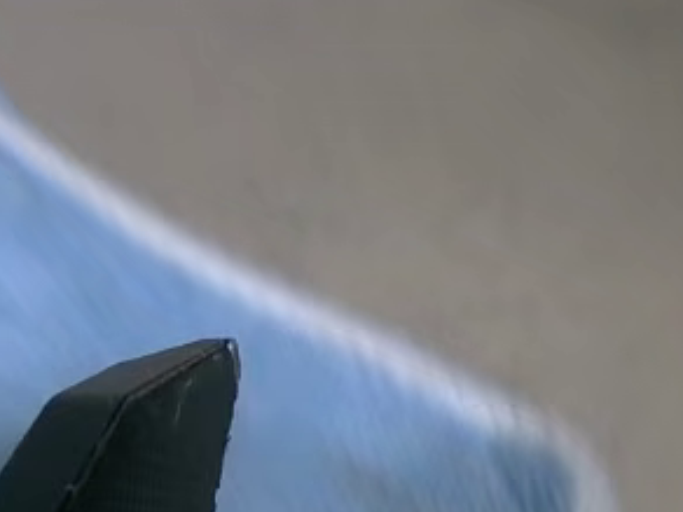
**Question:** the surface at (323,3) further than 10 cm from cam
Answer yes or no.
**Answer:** yes

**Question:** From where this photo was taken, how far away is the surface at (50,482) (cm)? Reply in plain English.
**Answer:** The surface at (50,482) has a depth from the camera of 7.0 cm.

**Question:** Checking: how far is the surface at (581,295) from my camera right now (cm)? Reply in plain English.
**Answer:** The surface at (581,295) appears at a camera distance of 19.8 cm.

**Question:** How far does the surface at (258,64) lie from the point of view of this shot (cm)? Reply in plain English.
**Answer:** The camera is separated from the surface at (258,64) by 26.1 cm.

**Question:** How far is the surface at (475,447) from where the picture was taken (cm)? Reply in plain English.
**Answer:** The z-distance from the camera to the surface at (475,447) is 16.9 cm.

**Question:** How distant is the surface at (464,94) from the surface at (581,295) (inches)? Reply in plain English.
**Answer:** A straight line from the surface at (581,295) to the surface at (464,94) would be 3.0 in long.

